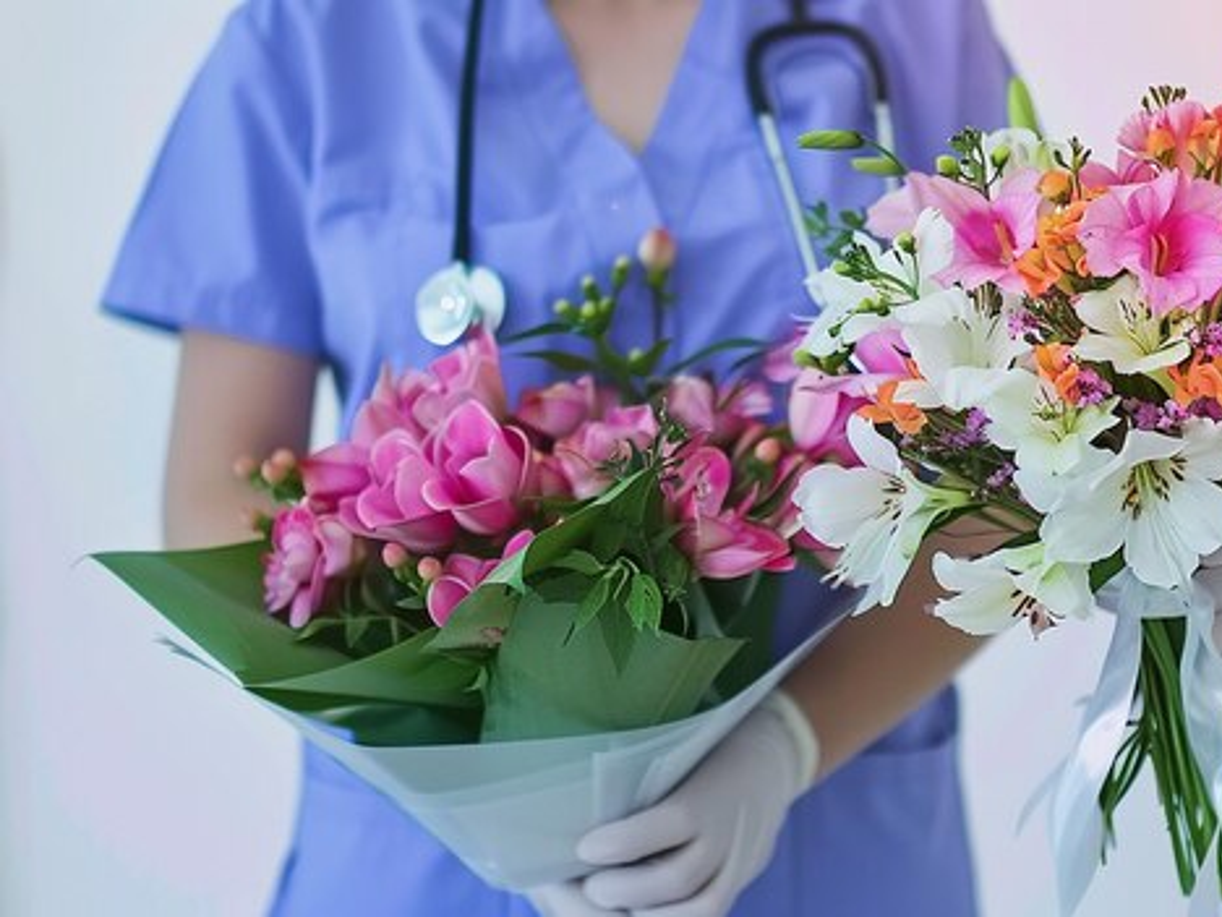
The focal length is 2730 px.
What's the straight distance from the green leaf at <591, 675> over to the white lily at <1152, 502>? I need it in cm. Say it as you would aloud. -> twenty-nine centimetres
